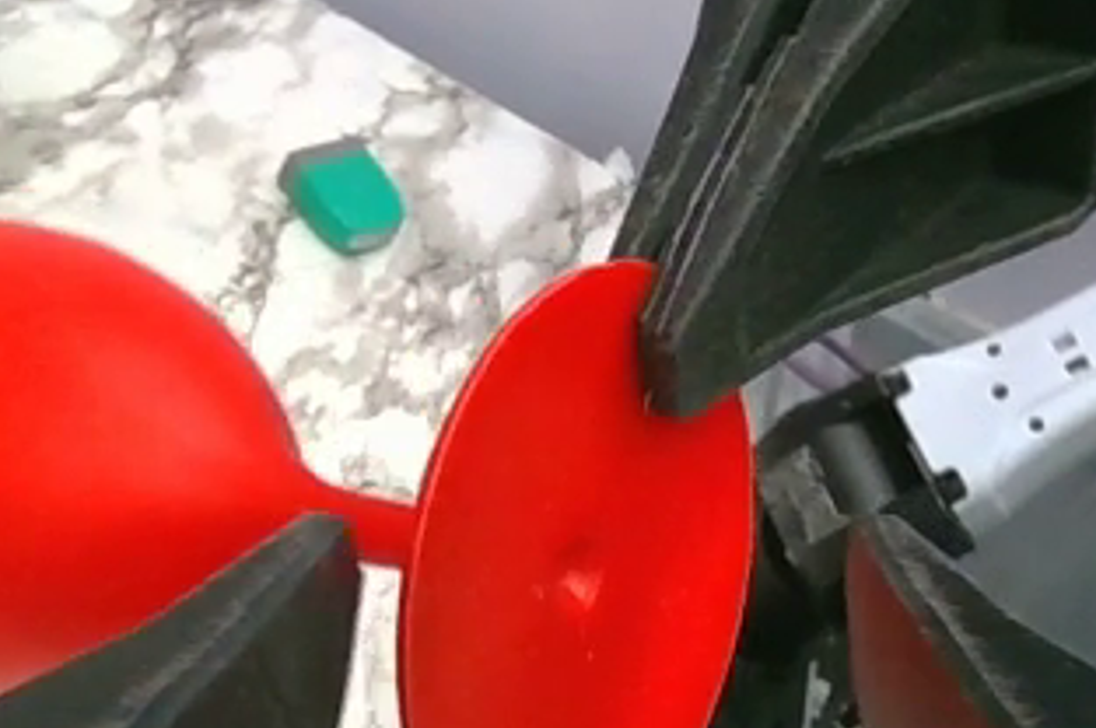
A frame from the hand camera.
**Question:** would the small teal block near (337, 183) be more than 3 centimetres across
(Y/N)
**Answer:** Y

**Question:** Estimate the distance from the camera to the small teal block near (337, 183). (Unit: centimeters)
**Answer:** 64.6 centimetres

